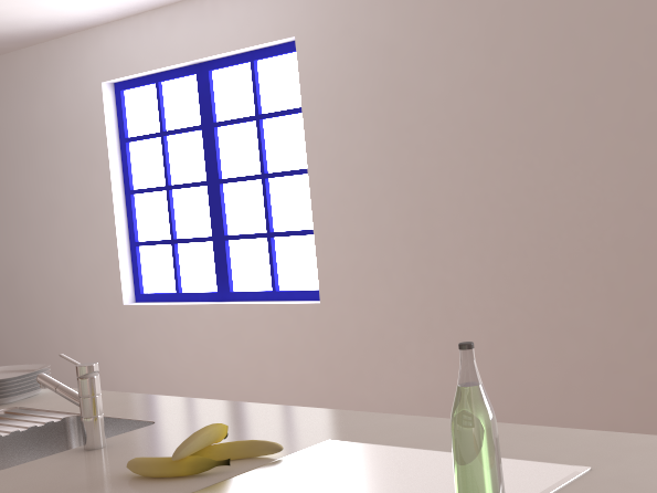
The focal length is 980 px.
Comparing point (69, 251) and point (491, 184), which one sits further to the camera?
point (69, 251)

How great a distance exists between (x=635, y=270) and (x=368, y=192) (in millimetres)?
1482

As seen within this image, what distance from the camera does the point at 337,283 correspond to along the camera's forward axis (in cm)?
519

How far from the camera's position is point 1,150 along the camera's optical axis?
722 centimetres

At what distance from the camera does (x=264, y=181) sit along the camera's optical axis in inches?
221

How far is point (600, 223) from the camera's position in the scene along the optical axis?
415 cm

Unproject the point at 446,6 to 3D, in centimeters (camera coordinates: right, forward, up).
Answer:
(56, 456, 113)

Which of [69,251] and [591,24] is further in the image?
[69,251]

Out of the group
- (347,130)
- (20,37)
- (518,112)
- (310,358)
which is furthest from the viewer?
(20,37)

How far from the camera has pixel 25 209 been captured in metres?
7.08

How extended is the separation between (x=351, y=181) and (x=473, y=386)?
371 cm

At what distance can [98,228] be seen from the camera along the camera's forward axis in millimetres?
6533

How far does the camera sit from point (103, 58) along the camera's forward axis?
633cm

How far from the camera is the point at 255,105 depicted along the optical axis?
18.4ft

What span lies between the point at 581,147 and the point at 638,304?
0.71 meters

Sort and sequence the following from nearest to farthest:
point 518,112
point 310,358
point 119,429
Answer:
1. point 119,429
2. point 518,112
3. point 310,358

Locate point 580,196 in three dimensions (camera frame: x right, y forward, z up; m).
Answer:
(1.10, 4.19, 0.22)

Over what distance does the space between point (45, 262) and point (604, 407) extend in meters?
4.23

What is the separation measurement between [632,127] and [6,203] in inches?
190

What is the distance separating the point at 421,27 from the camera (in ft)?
15.3

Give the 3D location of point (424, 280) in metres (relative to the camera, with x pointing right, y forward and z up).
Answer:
(0.47, 4.81, -0.17)

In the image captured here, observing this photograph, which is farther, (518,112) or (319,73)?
(319,73)

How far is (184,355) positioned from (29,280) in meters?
1.69
